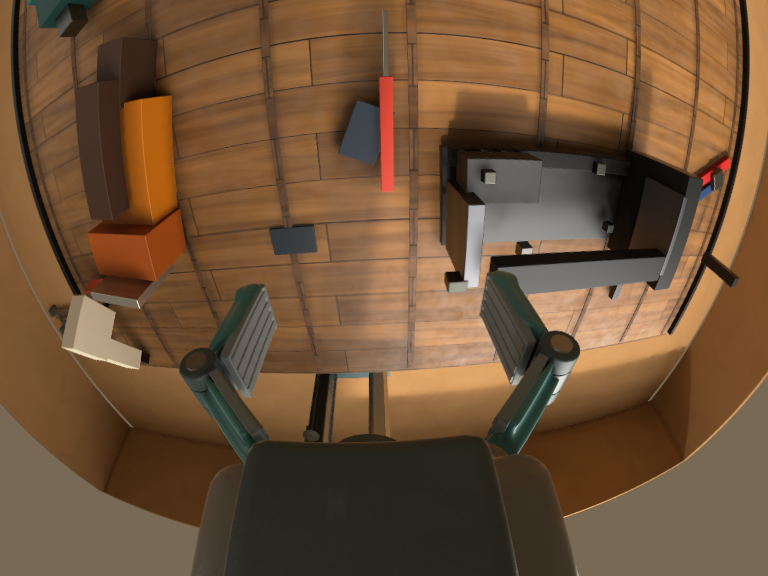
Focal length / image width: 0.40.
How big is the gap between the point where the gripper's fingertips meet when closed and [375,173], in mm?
402

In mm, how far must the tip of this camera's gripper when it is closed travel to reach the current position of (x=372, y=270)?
461

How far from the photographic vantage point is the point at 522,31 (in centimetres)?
34.3

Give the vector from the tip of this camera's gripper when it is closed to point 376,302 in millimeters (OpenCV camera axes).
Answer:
(-12, 25, 503)

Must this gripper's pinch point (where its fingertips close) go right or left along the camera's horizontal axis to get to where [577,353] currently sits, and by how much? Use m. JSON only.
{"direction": "right", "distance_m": 0.066}

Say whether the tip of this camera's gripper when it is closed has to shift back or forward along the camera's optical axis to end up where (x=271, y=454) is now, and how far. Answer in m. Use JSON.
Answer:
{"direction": "back", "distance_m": 0.104}

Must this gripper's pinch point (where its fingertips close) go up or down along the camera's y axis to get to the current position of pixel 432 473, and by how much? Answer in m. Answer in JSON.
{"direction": "down", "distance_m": 0.016}

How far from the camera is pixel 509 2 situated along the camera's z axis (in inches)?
12.36

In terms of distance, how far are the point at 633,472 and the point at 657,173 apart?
10.405 ft

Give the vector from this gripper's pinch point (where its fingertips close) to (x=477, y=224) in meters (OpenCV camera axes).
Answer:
(0.126, -0.088, 0.251)

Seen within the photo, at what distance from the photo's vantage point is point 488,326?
12.9cm

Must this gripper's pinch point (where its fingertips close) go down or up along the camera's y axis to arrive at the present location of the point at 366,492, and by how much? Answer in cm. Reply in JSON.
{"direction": "down", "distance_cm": 1.7}

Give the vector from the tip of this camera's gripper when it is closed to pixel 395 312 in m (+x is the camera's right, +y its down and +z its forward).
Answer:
(0.028, 0.047, 0.520)

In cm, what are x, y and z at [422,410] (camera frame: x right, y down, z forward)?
(28.0, 88.9, 211.7)

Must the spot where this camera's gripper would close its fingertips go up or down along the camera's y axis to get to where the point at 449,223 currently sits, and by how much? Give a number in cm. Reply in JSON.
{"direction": "up", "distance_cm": 11.1}

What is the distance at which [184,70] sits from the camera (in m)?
0.35

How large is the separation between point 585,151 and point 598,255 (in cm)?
22.9

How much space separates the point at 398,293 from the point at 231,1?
63.3 centimetres

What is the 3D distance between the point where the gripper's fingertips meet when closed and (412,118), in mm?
404

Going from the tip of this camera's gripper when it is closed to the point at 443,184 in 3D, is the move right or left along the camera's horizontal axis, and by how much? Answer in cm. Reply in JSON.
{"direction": "right", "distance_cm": 10.1}
